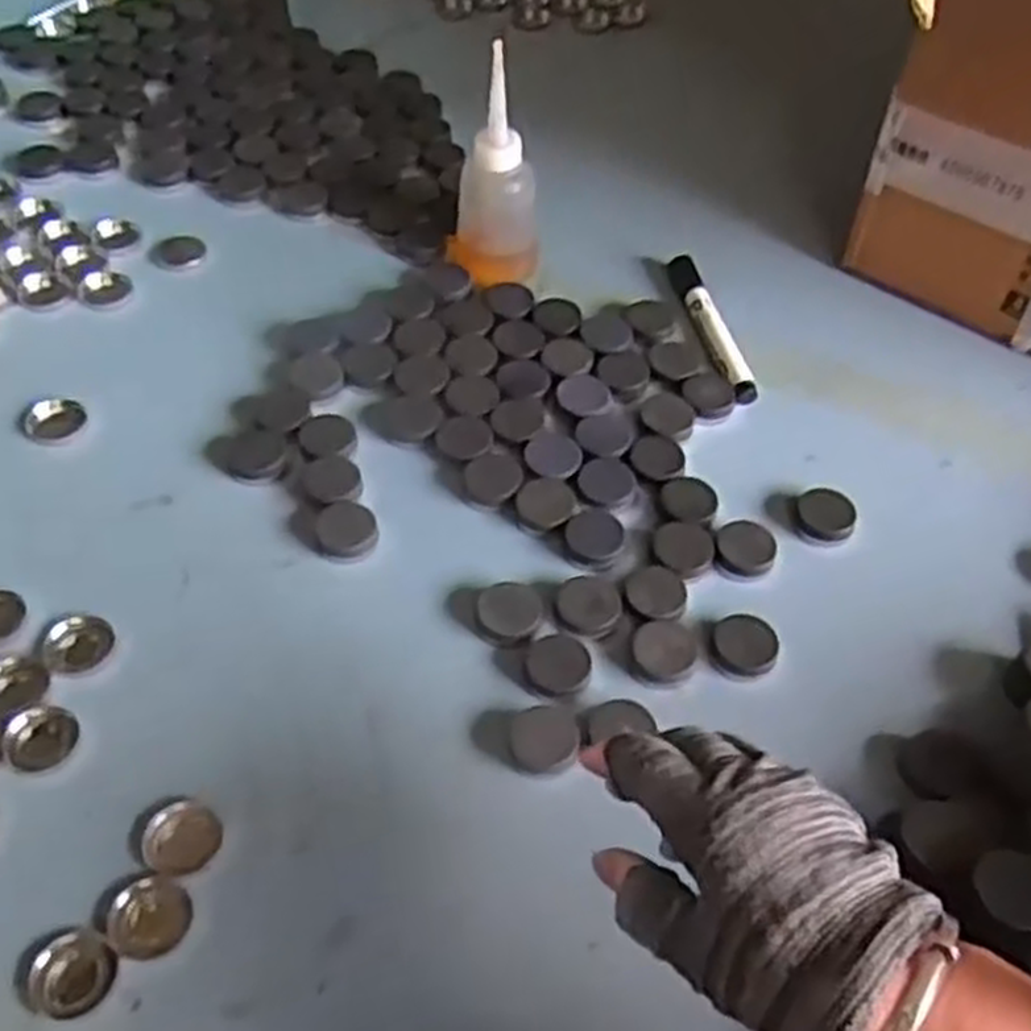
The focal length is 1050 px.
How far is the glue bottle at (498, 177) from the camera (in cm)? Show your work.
Opposite edges: (494, 39), (492, 285)
Actual size ≈ 15.7 cm
Size in pixels = √((494 - 492)² + (285 - 39)²) = 246 px
Depth = focal length × actual size / size in pixels = 1050 × 15.7 / 246 = 67.0 cm
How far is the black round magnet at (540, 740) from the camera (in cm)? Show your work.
Opposite edges: (508, 739), (580, 739)
Actual size ≈ 3.5 cm
Size in pixels = 580 - 508 = 72 px
Depth = focal length × actual size / size in pixels = 1050 × 3.5 / 72 = 51.0 cm
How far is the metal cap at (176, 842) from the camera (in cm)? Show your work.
Opposite edges: (140, 837), (222, 837)
Actual size ≈ 3.7 cm
Size in pixels = 222 - 140 = 82 px
Depth = focal length × actual size / size in pixels = 1050 × 3.7 / 82 = 47.4 cm
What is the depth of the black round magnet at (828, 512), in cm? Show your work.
Opposite edges: (791, 514), (857, 514)
Actual size ≈ 3.7 cm
Size in pixels = 857 - 791 = 66 px
Depth = focal length × actual size / size in pixels = 1050 × 3.7 / 66 = 58.9 cm
